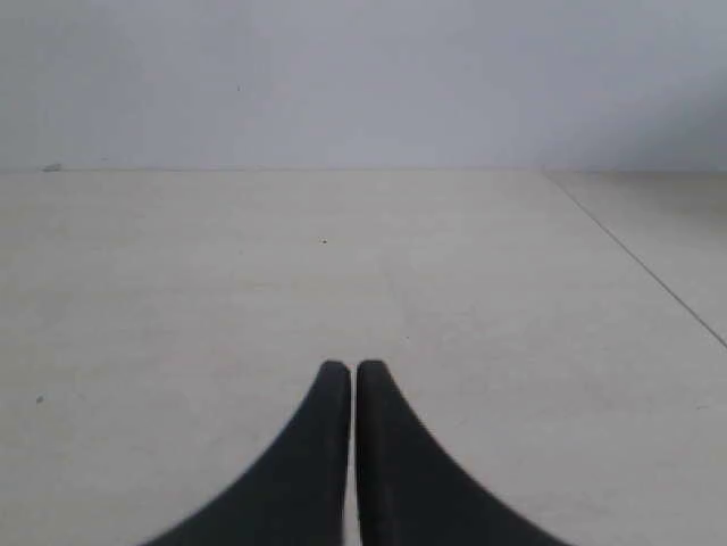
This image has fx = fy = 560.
**Question:** Looking at this photo, what's the depth of the tabletop at (648,266)?
**Answer:** Somewhere near 539 mm.

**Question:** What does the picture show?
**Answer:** Two dark gripper fingers point toward a bare, pale flat surface with a few small specks, with a plain greyish background beyond it.

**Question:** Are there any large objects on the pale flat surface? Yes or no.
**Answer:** No

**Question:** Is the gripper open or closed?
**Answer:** The gripper is closed, or very nearly so.

